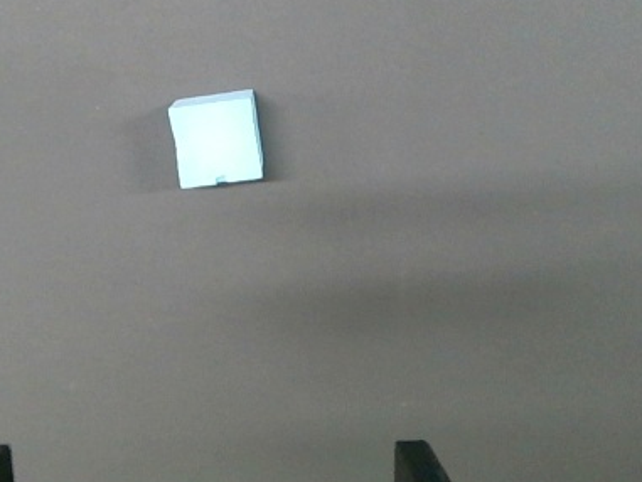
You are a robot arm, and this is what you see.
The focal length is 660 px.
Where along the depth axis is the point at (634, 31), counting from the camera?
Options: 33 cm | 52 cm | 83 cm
52 cm
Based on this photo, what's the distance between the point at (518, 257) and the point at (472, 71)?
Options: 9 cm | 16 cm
16 cm
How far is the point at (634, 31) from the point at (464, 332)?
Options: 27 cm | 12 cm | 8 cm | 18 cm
27 cm
